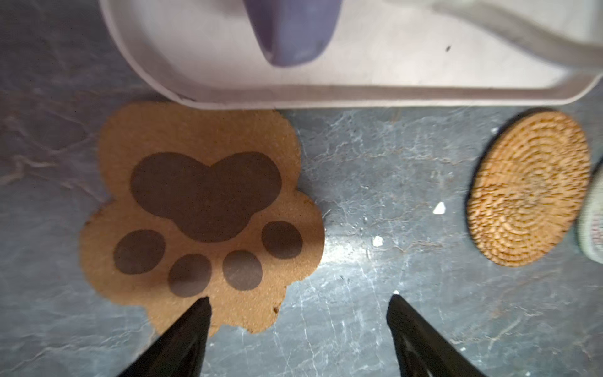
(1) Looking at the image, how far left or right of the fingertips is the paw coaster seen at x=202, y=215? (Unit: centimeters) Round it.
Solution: My estimate is 5 centimeters to the left.
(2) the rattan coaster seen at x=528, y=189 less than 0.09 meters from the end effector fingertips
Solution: No.
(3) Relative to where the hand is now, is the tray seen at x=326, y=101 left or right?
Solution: It's right for the tray seen at x=326, y=101.
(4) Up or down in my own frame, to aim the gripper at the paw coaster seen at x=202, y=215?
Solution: Shift up.
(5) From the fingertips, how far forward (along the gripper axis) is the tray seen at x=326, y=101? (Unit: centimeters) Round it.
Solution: 4 centimeters along the approach axis.
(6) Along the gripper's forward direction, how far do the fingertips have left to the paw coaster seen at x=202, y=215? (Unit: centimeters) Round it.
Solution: Around 3 centimeters to go.
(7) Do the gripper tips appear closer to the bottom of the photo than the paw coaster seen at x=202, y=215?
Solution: Yes.
